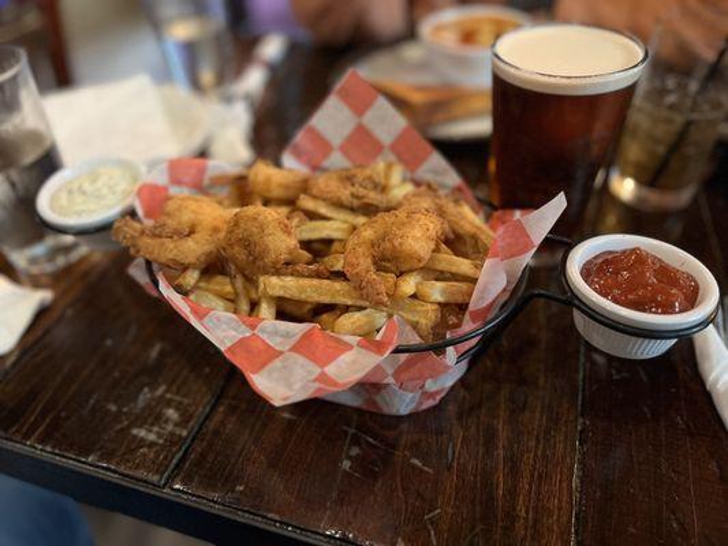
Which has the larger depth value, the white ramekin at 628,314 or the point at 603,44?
the point at 603,44
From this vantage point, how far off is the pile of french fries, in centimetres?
~46.8 cm
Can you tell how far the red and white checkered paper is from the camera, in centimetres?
~40.6 cm
